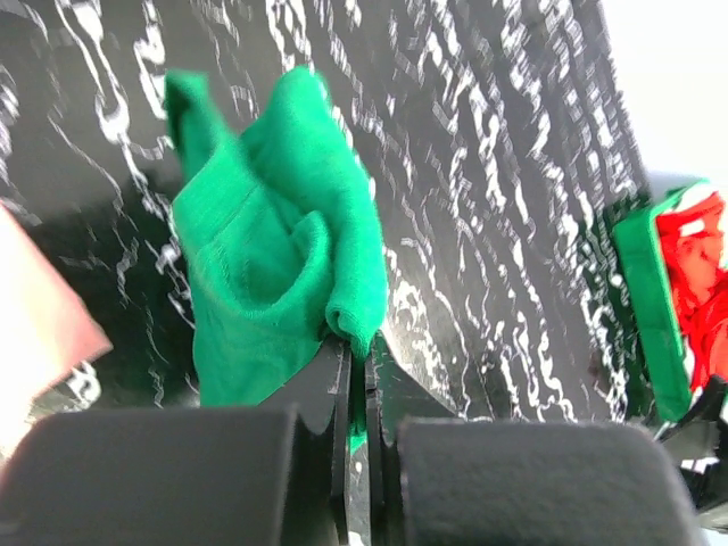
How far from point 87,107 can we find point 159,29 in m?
0.087

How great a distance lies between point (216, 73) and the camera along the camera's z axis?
1.197 feet

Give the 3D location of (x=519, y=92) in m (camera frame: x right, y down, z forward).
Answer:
(0.202, -0.243, 0.580)

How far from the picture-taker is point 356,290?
126mm

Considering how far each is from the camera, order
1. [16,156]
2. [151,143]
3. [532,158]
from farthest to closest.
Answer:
[532,158]
[151,143]
[16,156]

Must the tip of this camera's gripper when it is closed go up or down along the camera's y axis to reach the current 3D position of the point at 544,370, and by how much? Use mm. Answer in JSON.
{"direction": "down", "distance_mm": 102}

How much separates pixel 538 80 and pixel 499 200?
7.87 inches

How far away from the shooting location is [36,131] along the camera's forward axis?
29.6 cm

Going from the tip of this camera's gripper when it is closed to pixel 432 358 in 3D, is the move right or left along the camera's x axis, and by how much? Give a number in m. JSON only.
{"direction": "right", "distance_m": 0.074}

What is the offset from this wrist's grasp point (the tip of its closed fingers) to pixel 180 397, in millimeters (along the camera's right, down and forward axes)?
(-140, 72, 187)

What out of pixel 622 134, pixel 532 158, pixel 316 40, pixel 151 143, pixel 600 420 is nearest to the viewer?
pixel 600 420

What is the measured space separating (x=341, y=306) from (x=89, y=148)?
11.32 inches

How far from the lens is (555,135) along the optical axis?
0.619 meters

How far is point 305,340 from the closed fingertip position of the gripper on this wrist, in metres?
0.020

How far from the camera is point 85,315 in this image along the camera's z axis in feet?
0.766

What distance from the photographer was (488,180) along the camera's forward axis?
1.766 ft

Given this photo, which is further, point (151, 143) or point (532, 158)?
point (532, 158)

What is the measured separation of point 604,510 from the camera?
0.097 feet

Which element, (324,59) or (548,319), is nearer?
(324,59)

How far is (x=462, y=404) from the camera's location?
0.081 metres

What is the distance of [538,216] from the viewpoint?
588mm

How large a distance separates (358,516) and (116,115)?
393 mm

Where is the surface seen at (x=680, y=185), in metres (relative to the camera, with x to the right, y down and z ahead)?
(0.542, -0.157, 0.754)

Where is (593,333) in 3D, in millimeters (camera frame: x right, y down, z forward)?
(333, 83, 645)

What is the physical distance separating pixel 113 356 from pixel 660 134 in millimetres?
887

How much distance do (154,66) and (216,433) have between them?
380 millimetres

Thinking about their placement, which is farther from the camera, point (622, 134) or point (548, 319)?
point (622, 134)
